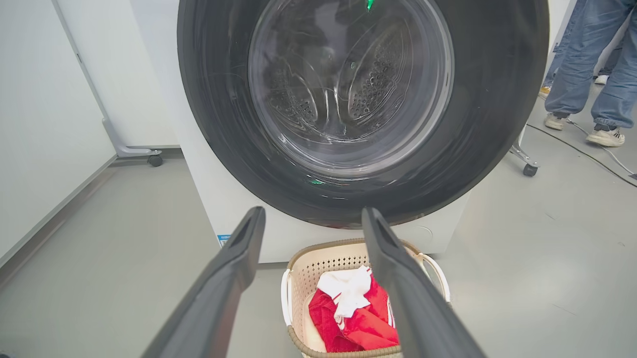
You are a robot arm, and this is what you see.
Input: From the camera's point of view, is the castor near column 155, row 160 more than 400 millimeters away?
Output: yes
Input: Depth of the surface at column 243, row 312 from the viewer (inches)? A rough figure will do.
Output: I'd say 21 inches.
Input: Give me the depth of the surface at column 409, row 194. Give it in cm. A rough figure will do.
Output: I'd say 41 centimeters.
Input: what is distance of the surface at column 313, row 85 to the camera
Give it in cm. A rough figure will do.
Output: It's 40 centimeters away.
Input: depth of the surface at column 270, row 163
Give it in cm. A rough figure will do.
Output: Estimated at 41 centimeters.
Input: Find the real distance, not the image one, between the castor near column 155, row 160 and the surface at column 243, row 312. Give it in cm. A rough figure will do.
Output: That's roughly 79 centimeters.
